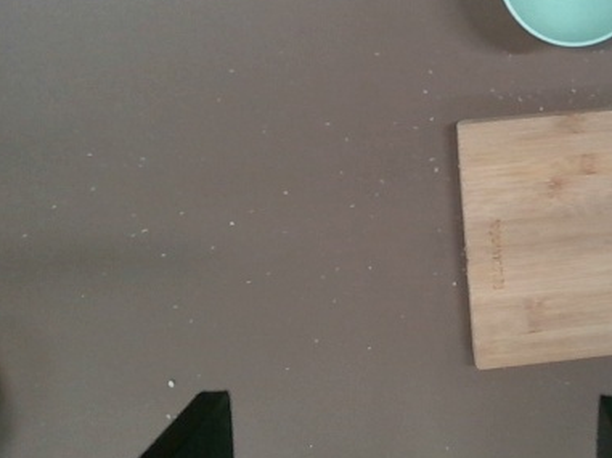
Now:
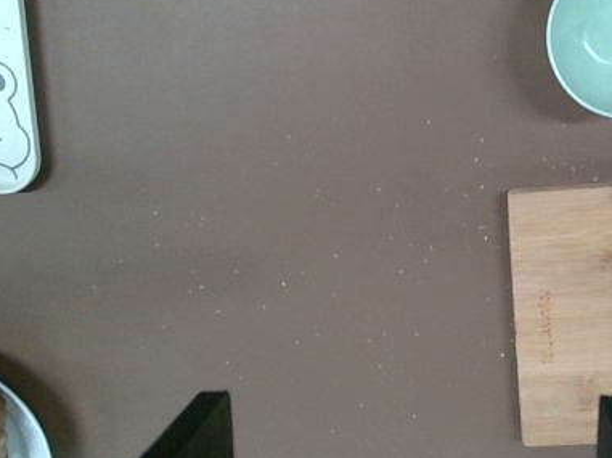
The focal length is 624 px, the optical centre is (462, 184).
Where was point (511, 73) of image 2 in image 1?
[459, 3]
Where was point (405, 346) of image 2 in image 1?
[359, 280]
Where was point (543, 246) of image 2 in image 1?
[493, 175]
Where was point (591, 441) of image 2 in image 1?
[540, 360]
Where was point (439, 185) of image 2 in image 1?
[389, 118]
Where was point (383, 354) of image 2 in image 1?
[336, 289]
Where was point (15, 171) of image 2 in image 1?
out of view
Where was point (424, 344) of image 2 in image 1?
[378, 277]
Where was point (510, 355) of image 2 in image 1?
[461, 284]
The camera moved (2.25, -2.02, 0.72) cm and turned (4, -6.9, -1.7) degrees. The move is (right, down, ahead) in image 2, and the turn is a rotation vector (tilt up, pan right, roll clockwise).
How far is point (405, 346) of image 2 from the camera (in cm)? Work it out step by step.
Same point in image 1: (359, 280)
Lens distortion: small
With the camera's turn undone = (359, 280) rotated by (-4, 6.9, 1.7) degrees = (431, 322)
Disparity in x = 431 - 405 = 26 px
Pixels from centre = 431 - 462 = -31 px
Depth = (focal length * move right - pixels from centre * move ahead) / disparity = (624 * 2.25 - (-31) * 0.72) / 26 = (1404 - (-22.32)) / 26 = 1426.32 / 26 = 54.9 cm
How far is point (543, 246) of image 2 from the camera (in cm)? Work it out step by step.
Same point in image 1: (493, 175)
Lens distortion: small
With the camera's turn undone = (493, 175) rotated by (-4, 6.9, 1.7) degrees = (569, 221)
Disparity in x = 569 - 543 = 26 px
Pixels from centre = 569 - 462 = 107 px
Depth = (focal length * move right - pixels from centre * move ahead) / disparity = (624 * 2.25 - 107 * 0.72) / 26 = (1404 - 77.04) / 26 = 1326.96 / 26 = 51.0 cm
